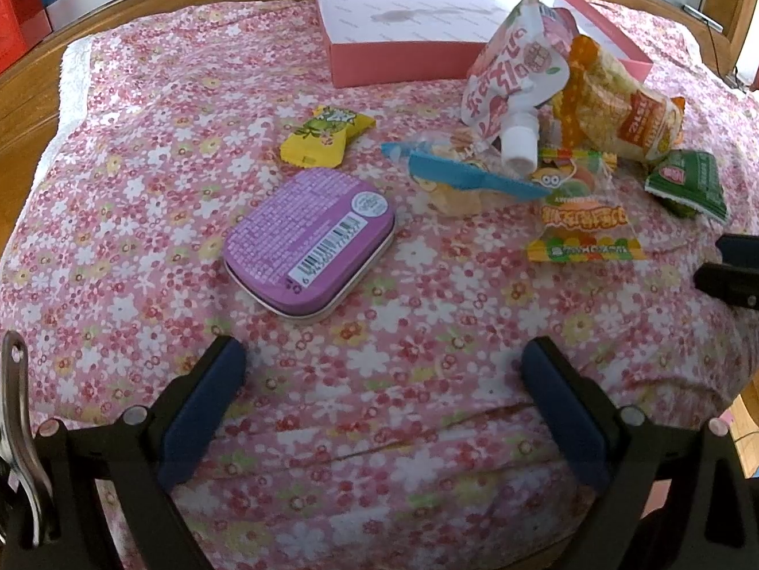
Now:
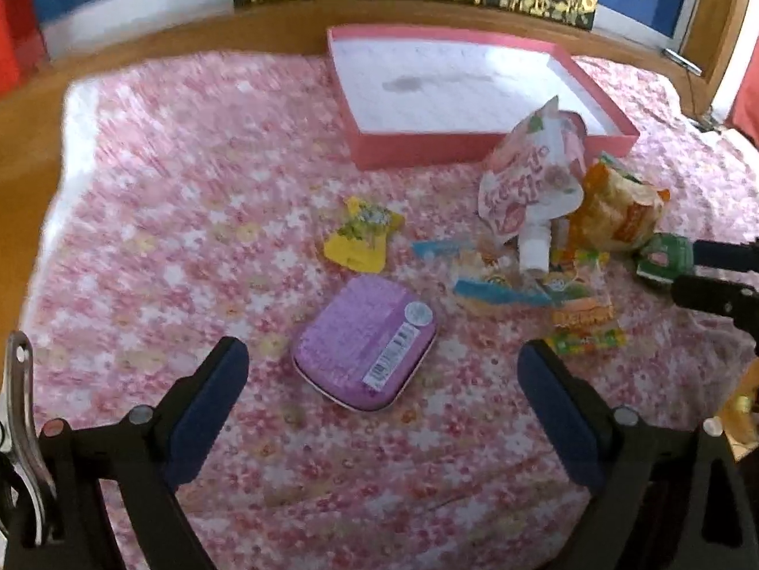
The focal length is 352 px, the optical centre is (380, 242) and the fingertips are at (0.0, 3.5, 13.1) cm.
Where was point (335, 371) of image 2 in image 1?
[259, 264]
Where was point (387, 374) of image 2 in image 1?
[318, 268]
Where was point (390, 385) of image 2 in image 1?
[321, 282]
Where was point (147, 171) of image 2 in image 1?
[131, 108]
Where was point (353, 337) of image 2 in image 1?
[287, 228]
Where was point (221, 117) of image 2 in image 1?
[205, 55]
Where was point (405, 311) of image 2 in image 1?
[353, 200]
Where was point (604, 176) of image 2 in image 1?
[594, 53]
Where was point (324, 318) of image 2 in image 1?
[260, 210]
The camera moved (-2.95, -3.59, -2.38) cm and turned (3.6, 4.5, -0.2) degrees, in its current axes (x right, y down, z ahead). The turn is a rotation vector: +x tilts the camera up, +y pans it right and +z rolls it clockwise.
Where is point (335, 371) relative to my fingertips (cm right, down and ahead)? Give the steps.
Same point in image 1: (259, 264)
Lens distortion: small
Without the rotation = (259, 264) rotated by (-3.6, -4.5, 0.2) degrees = (226, 287)
Shift in x = 226 − 335 = -109 px
Pixels from centre = 226 − 380 = -154 px
Depth = (focal length × move right − pixels from centre × move ahead) ÷ shift = (352 × (-2.95) − (-154) × (-2.38)) ÷ (-109) = (-1038.4 − 366.52) ÷ (-109) = -1404.92 ÷ (-109) = 12.9 cm
Right of the camera ≈ -1.8 cm
Down from the camera ≈ 5.0 cm
From the fingertips = (right, down, depth) − fingertips = (-1.8, 5.0, 12.9) − (0.0, 3.5, 13.1) = (-1.8, 1.5, -0.2) cm
Would closing now pinch that exact spot? maybe
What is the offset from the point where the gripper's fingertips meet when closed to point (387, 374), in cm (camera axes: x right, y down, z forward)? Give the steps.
Same point in image 1: (318, 268)
Lens distortion: small
Without the rotation = (318, 268) rotated by (-3.6, -4.5, 0.2) degrees = (288, 291)
Shift in x = 288 − 387 = -99 px
Pixels from centre = 288 − 380 = -92 px
Depth = (focal length × move right − pixels from centre × move ahead) ÷ shift = (352 × (-2.95) − (-92) × (-2.38)) ÷ (-99) = (-1038.4 − 218.96) ÷ (-99) = -1257.36 ÷ (-99) = 12.7 cm
Right of the camera ≈ 0.3 cm
Down from the camera ≈ 5.0 cm
From the fingertips = (right, down, depth) − fingertips = (0.3, 5.0, 12.7) − (0.0, 3.5, 13.1) = (0.3, 1.5, -0.4) cm
Would closing now pinch that exact spot? maybe
